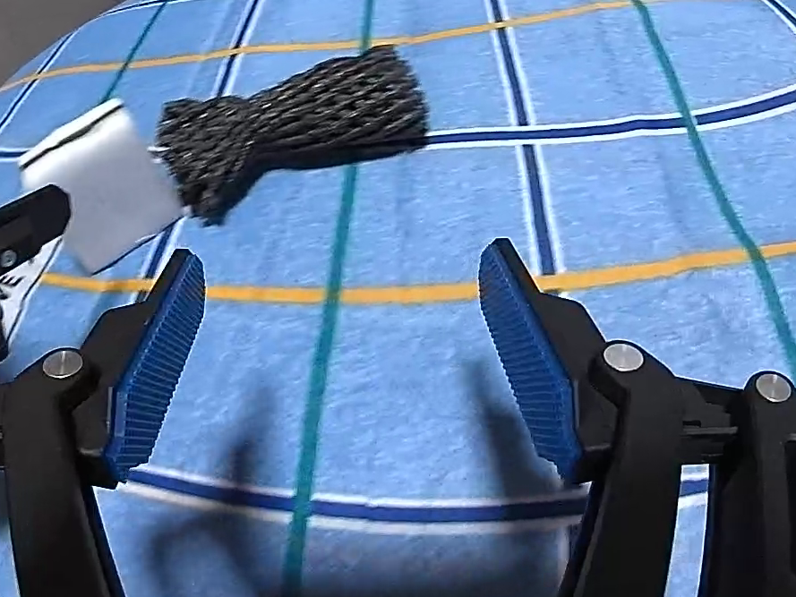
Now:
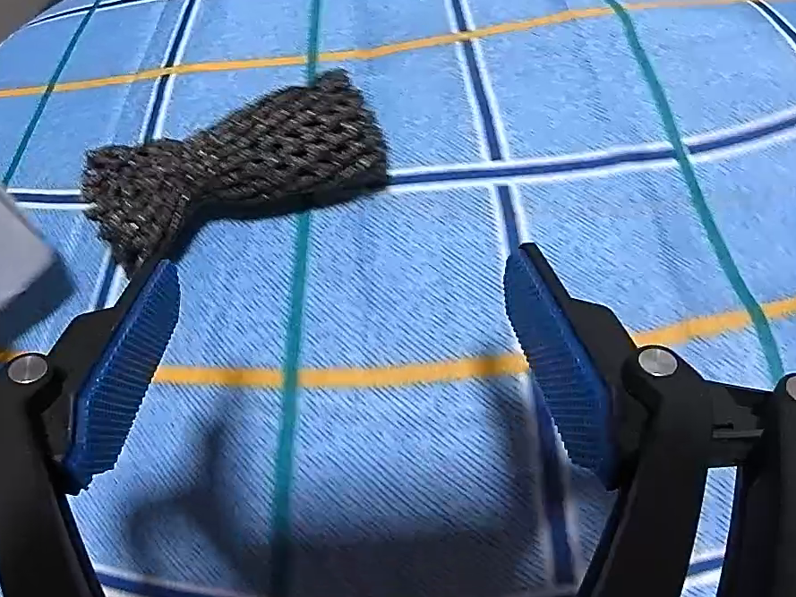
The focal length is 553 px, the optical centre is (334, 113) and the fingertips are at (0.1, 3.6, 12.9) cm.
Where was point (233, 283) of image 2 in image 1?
[286, 218]
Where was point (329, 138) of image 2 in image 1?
[377, 95]
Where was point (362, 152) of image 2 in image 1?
[405, 108]
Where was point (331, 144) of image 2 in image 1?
[379, 100]
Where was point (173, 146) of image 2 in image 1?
[240, 101]
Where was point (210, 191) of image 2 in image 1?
[271, 139]
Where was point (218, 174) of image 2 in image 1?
[279, 124]
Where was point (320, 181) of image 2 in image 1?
[367, 132]
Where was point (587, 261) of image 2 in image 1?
[600, 207]
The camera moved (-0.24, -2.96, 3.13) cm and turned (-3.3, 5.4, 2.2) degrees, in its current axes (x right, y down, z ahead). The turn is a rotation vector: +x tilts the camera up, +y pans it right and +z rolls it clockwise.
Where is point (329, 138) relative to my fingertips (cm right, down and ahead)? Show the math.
Match in image 1: (377, 95)
Lens distortion: small
With the camera's turn undone = (377, 95) rotated by (3.3, -5.4, -2.2) degrees = (324, 62)
Disparity in y = 62 - 138 = -76 px
Pixels from centre = 62 - 113 = -51 px
Depth = (focal length * move down - pixels from centre * move ahead) / disparity = (553 * (-2.96) - (-51) * 3.13) / (-76) = (-1636.88 - (-159.63)) / (-76) = -1477.25 / (-76) = 19.4 cm
Right of the camera = (x - centre x) * depth / focal length = (329 - 334) * 19.4 / 553 = -0.2 cm
Down from the camera = (y - centre y) * depth / focal length = (138 - 113) * 19.4 / 553 = 0.9 cm
From the fingertips = (right, down, depth) - fingertips = (-0.2, 0.9, 19.4) - (0.1, 3.6, 12.9) = (-0.3, -2.7, 6.5) cm
Between the fingers? no
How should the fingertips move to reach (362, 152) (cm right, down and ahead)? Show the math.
Match in image 1: (405, 108)
Lens distortion: small
With the camera's turn undone = (405, 108) rotated by (3.3, -5.4, -2.2) degrees = (352, 75)
Disparity in y = 75 - 152 = -77 px
Pixels from centre = 75 - 113 = -38 px
Depth = (focal length * move down - pixels from centre * move ahead) / disparity = (553 * (-2.96) - (-38) * 3.13) / (-77) = (-1636.88 - (-118.94)) / (-77) = -1517.94 / (-77) = 19.7 cm
Right of the camera = (x - centre x) * depth / focal length = (362 - 334) * 19.7 / 553 = 1.0 cm
Down from the camera = (y - centre y) * depth / focal length = (152 - 113) * 19.7 / 553 = 1.4 cm
From the fingertips = (right, down, depth) - fingertips = (1.0, 1.4, 19.7) - (0.1, 3.6, 12.9) = (0.9, -2.2, 6.8) cm
Between the fingers? no
